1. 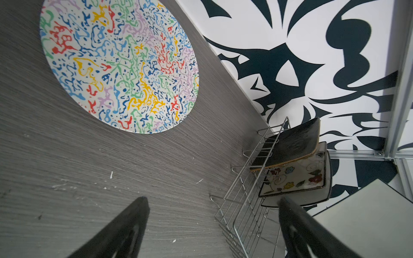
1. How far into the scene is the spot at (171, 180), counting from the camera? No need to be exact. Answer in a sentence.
The distance between the camera and the spot at (171, 180) comes out to 29 centimetres.
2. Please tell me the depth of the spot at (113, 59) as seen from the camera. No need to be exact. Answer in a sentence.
In camera coordinates, the spot at (113, 59) has a depth of 23 centimetres.
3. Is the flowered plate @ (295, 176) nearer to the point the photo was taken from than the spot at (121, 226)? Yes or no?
No.
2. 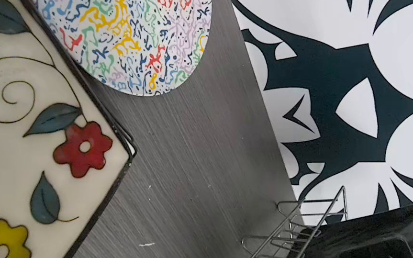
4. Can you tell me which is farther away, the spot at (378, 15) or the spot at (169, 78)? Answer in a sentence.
Of the spot at (378, 15) and the spot at (169, 78), the one with the larger depth is the spot at (378, 15).
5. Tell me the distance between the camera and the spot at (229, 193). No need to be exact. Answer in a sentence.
In this image, the depth of the spot at (229, 193) is roughly 48 centimetres.
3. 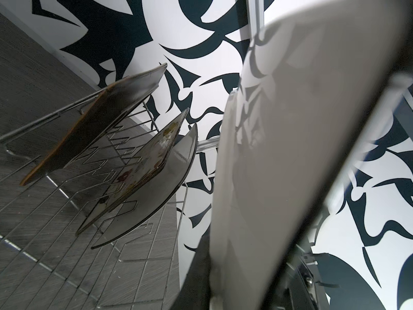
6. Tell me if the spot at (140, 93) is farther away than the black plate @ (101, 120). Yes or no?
Yes.
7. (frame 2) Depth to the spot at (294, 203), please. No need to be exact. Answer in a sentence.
The z-distance from the camera to the spot at (294, 203) is 70 centimetres.
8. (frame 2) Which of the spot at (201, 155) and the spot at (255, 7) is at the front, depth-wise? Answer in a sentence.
Between the spot at (201, 155) and the spot at (255, 7), the lens is nearest to the spot at (201, 155).
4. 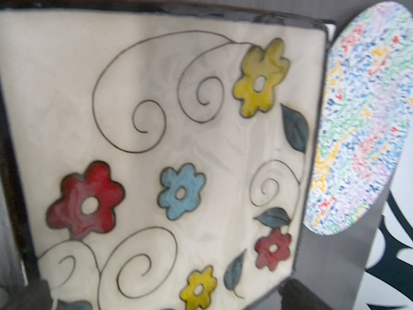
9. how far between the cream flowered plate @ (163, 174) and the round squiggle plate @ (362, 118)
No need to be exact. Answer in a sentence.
The segment joining the cream flowered plate @ (163, 174) and the round squiggle plate @ (362, 118) has a length of 29 centimetres.
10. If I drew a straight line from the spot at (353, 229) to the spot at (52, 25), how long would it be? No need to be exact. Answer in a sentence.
The estimated distance from the spot at (52, 25) to the spot at (353, 229) is 47 centimetres.
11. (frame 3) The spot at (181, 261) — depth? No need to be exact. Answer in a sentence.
Measured from the camera, the spot at (181, 261) is 70 centimetres away.
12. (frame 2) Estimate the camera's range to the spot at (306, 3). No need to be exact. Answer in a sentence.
The range from the camera to the spot at (306, 3) is 49 centimetres.
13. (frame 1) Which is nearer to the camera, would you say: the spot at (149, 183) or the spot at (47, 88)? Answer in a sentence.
Of the spot at (149, 183) and the spot at (47, 88), the camera is closer to the spot at (47, 88).
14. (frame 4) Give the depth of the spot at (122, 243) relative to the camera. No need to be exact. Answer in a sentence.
From where the picture was taken, the spot at (122, 243) is about 13 centimetres away.
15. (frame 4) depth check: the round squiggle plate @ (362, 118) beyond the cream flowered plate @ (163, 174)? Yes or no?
Yes.
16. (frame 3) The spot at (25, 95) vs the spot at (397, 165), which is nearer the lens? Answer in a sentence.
Between the spot at (25, 95) and the spot at (397, 165), the lens is nearest to the spot at (25, 95).
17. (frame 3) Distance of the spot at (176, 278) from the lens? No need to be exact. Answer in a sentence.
The camera sees the spot at (176, 278) at a depth of 60 centimetres.
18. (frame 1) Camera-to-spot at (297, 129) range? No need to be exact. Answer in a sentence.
The depth of the spot at (297, 129) is 49 centimetres.
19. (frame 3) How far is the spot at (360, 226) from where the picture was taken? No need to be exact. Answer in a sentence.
The distance between the camera and the spot at (360, 226) comes out to 55 centimetres.
